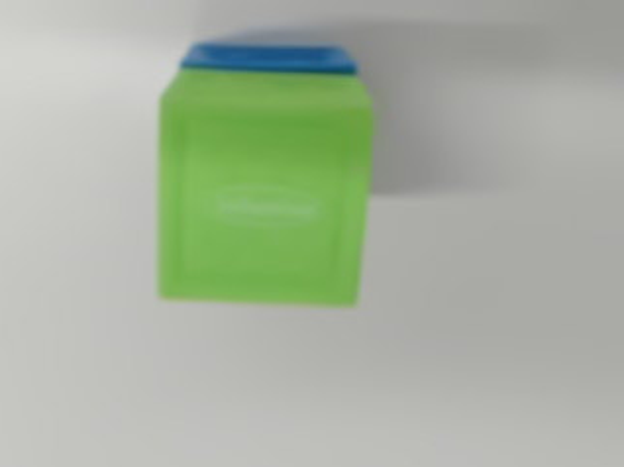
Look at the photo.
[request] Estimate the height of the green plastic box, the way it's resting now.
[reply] 10.6 cm
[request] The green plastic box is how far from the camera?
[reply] 25.3 cm
